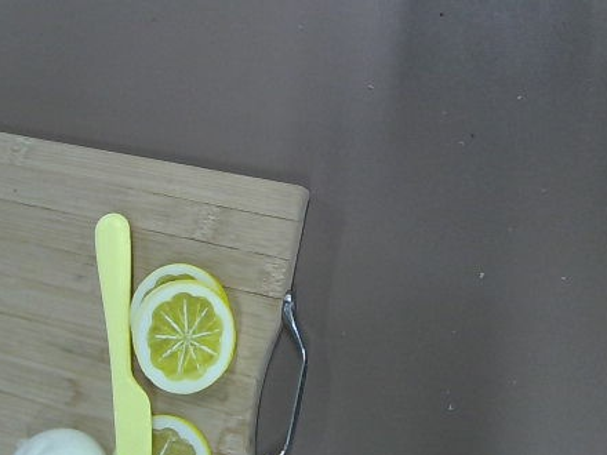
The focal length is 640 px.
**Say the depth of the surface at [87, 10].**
0.423 metres

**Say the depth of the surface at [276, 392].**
0.374 metres

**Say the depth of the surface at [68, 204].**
0.396 metres

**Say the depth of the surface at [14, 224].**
0.403 metres

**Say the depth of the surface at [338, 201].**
0.375 metres

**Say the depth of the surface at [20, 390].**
0.392 metres

